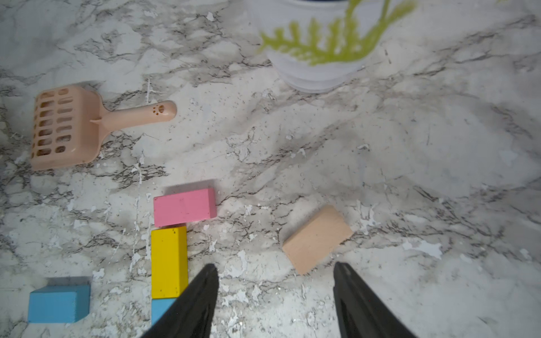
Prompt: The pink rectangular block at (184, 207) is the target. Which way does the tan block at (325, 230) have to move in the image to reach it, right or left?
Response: left

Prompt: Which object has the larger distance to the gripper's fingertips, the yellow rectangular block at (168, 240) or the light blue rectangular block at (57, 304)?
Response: the light blue rectangular block

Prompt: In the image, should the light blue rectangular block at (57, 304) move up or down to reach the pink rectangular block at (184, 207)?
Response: up

